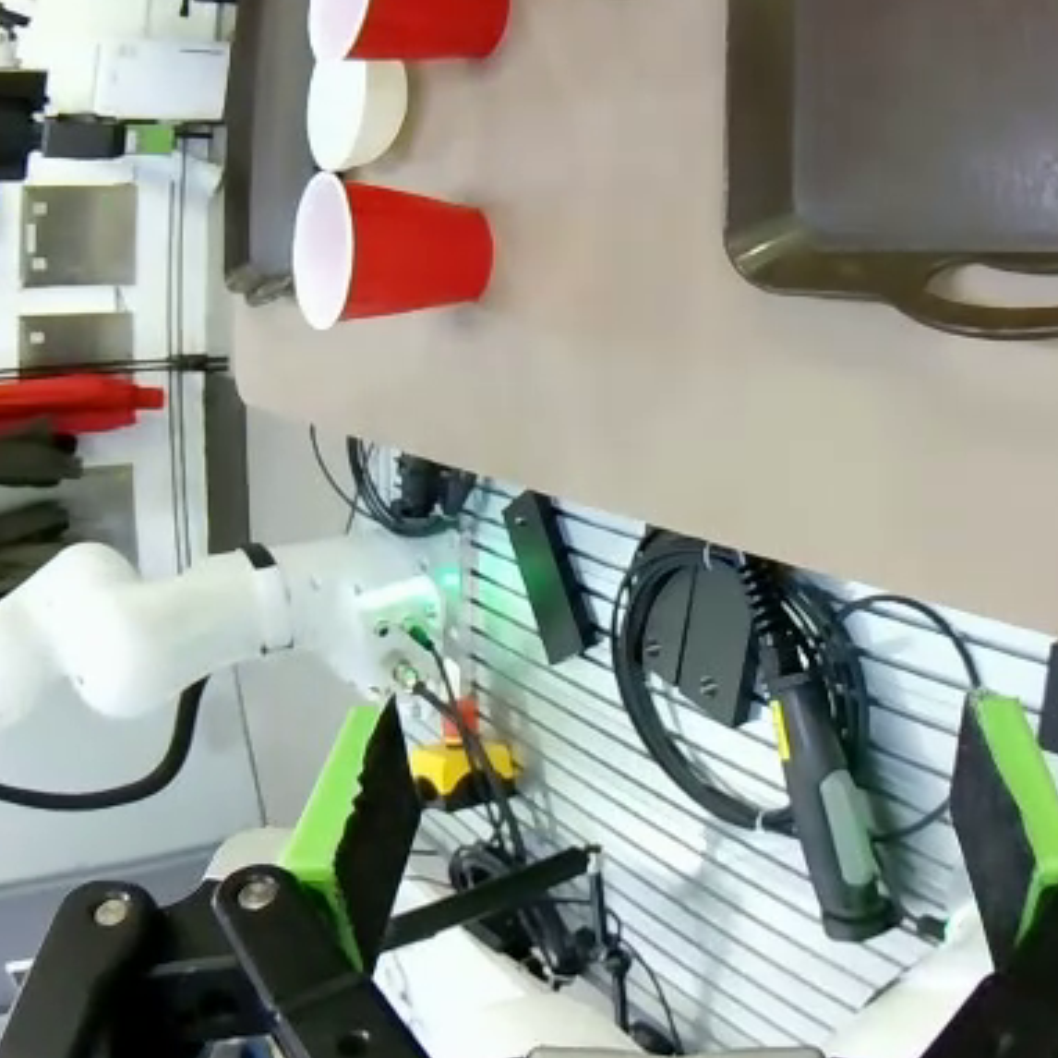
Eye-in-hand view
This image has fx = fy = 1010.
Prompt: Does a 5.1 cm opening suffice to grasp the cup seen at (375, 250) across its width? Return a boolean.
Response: false

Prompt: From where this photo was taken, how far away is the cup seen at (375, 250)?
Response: Approximately 0.567 m.

